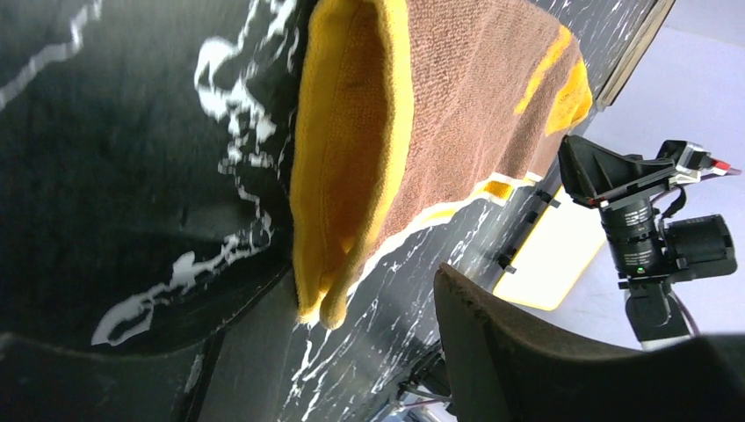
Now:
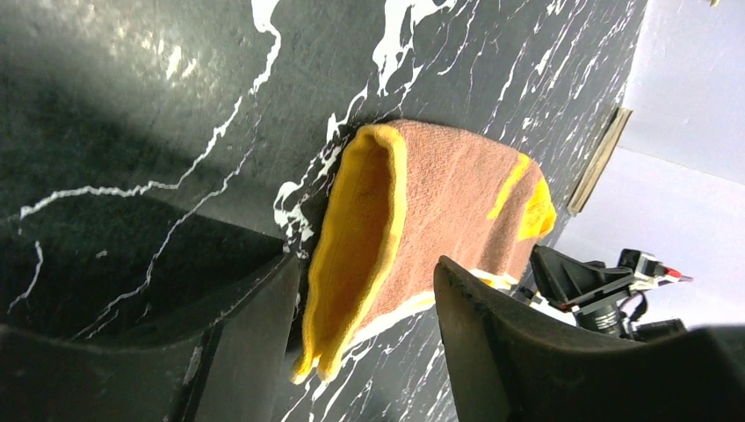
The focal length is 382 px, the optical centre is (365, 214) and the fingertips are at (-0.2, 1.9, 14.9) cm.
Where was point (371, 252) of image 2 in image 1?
[371, 164]
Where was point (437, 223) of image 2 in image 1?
[455, 120]
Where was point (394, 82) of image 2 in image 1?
out of view
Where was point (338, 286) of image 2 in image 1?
[333, 208]
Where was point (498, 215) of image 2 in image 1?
[526, 109]
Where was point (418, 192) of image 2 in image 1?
[431, 76]
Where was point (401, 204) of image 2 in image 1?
[404, 95]
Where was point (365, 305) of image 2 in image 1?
[370, 236]
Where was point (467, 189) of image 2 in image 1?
[493, 73]
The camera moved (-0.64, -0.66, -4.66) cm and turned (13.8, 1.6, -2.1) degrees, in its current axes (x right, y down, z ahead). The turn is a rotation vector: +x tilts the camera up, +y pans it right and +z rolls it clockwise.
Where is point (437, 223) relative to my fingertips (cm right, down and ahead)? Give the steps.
In image 1: (455, 120)
Lens distortion: small
Without the rotation = (455, 120) rotated by (-13.8, -1.6, 2.1) degrees = (443, 217)
Parallax in x = 443 - 437 = 6 px, too small to triangulate
Depth ~ 23.0 cm
Right of the camera = (x - centre x) * depth / focal length = (437 - 365) * 23.0 / 382 = 4.3 cm
Down from the camera = (y - centre y) * depth / focal length = (223 - 214) * 23.0 / 382 = 0.5 cm
Offset = (right, down, depth) - fingertips = (4.3, 0.5, 23.0) - (-0.2, 1.9, 14.9) = (4.5, -1.4, 8.1) cm
If I closed now, would that point be between the fingertips? no
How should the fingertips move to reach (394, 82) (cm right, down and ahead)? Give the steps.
In image 1: out of view, so can't triangulate
Depth ~ 15.2 cm
Right of the camera = (x - centre x) * depth / focal length = (394 - 365) * 15.2 / 382 = 1.2 cm
Down from the camera = (y - centre y) * depth / focal length = (82 - 214) * 15.2 / 382 = -5.3 cm
Offset = (right, down, depth) - fingertips = (1.2, -5.3, 15.2) - (-0.2, 1.9, 14.9) = (1.4, -7.2, 0.3) cm
If I closed now, would that point be between the fingertips? no
